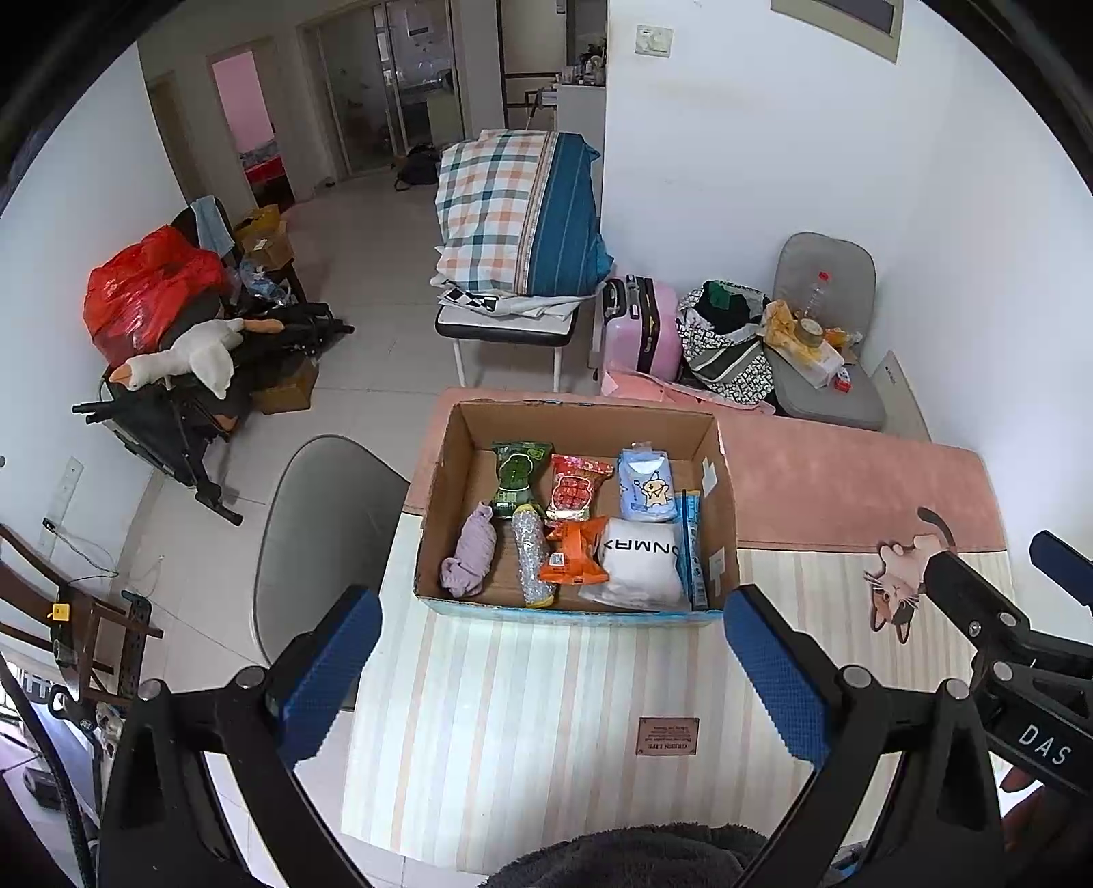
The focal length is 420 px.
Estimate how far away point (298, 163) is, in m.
2.88
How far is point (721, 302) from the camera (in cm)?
120.0
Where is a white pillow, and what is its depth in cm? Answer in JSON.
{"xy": [641, 556], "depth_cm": 46.1}
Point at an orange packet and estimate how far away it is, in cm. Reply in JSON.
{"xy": [572, 550], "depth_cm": 44.9}
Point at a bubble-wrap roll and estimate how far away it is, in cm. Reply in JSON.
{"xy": [531, 560], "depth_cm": 47.1}
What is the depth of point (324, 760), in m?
0.90
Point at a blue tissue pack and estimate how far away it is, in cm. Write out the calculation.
Pixel: (645, 478)
Opposite edges: (619, 486), (672, 482)
Size in pixels = √((672 - 619)² + (486 - 482)²) = 53 px
Real size ≈ 7.2 cm
Distance from the camera = focal length × real size / size in pixels = 420 × 7.2 / 53 = 57.1 cm
